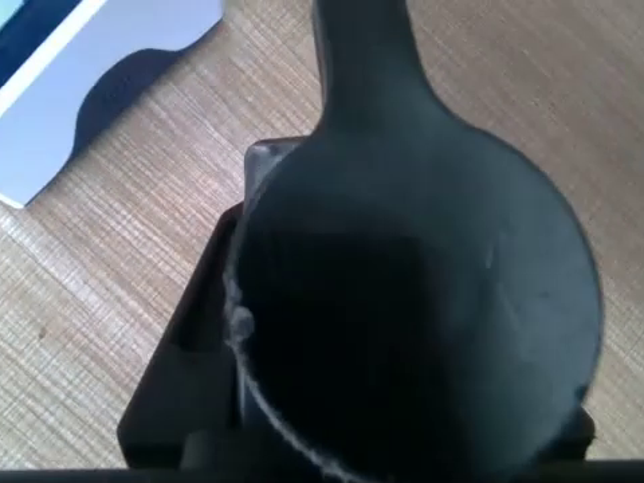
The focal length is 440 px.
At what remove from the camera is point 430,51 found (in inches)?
7.46

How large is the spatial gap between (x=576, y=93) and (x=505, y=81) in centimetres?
3.6

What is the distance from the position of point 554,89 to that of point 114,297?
0.673 ft

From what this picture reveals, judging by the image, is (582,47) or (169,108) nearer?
(169,108)

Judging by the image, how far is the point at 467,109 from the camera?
0.192 m

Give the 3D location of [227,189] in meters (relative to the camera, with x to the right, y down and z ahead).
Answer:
(-0.036, -0.020, 0.162)

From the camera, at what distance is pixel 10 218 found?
0.460 ft

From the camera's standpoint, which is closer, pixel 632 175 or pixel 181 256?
pixel 181 256

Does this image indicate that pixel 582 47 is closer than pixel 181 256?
No

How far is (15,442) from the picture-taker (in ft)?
0.446

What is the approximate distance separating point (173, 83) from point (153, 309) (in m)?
0.084

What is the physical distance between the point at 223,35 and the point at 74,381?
13.9 cm

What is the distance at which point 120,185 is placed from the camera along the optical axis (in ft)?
0.495

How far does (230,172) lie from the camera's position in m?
0.162

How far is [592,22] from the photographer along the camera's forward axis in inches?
8.41

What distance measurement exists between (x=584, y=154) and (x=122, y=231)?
7.82 inches

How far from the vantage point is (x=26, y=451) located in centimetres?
13.7

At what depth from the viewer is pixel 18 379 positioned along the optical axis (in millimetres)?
137

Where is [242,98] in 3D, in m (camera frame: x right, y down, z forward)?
(-0.031, -0.055, 0.166)

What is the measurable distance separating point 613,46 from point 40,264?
263 millimetres

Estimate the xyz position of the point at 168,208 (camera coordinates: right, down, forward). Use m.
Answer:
(-0.056, -0.012, 0.155)
